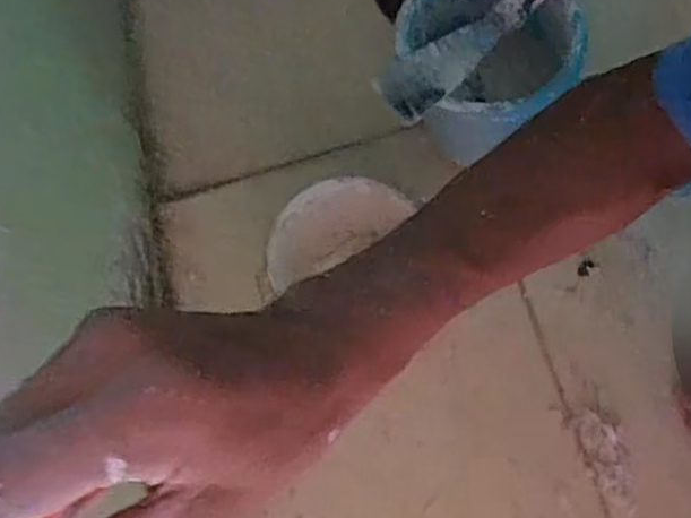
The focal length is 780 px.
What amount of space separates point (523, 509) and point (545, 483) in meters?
0.025

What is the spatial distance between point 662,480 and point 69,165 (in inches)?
19.53

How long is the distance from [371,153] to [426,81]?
5.44 inches

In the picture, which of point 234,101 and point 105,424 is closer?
point 105,424

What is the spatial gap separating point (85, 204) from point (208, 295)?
0.421 ft

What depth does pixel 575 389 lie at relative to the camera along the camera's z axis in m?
0.579

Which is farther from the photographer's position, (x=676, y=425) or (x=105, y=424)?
(x=676, y=425)

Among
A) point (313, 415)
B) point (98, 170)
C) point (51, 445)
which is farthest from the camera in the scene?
point (98, 170)

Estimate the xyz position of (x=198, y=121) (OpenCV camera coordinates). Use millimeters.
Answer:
(-132, -127, 737)

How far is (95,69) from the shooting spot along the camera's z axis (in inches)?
26.55

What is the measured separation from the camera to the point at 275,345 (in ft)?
0.853

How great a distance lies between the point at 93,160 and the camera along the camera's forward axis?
2.093 feet

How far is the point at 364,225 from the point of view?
0.614 metres

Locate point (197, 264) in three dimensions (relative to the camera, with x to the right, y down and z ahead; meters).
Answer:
(-0.122, 0.004, 0.681)

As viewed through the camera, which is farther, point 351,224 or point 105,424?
point 351,224

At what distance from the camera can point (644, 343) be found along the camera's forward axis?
0.572 m

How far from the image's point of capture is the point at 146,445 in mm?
207

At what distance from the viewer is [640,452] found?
0.558m

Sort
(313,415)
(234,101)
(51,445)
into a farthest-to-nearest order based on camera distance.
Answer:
(234,101) → (313,415) → (51,445)

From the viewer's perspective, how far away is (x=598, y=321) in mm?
580

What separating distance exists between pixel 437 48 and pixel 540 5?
8.9cm

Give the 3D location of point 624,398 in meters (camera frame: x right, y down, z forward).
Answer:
(0.213, 0.106, 0.570)

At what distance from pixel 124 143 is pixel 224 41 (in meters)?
0.128
